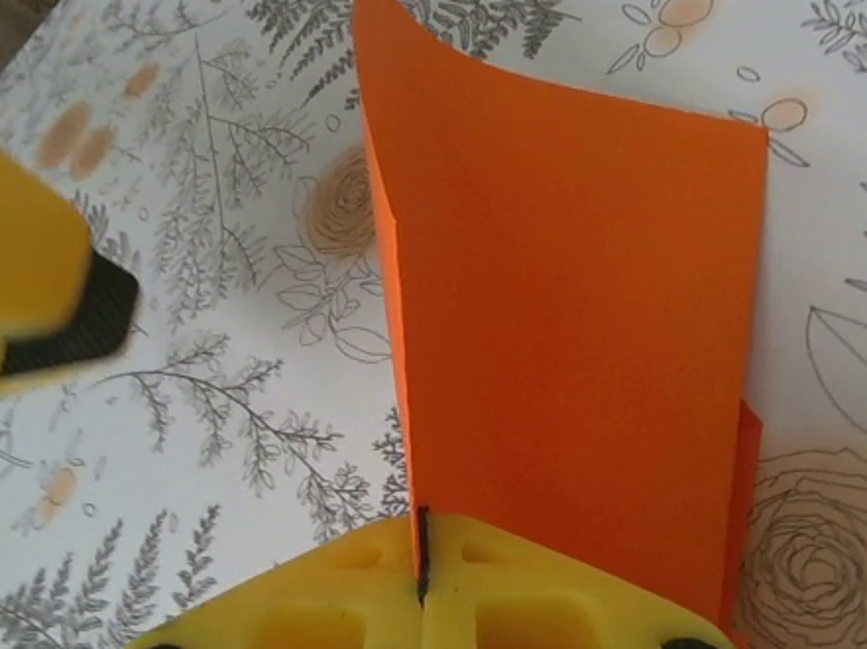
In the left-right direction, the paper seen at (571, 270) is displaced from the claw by 2.9 cm right.
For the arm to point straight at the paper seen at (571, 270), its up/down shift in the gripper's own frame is 0.9 cm up.
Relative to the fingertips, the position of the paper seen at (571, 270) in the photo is higher.
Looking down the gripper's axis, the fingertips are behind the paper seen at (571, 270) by 5.9 cm.
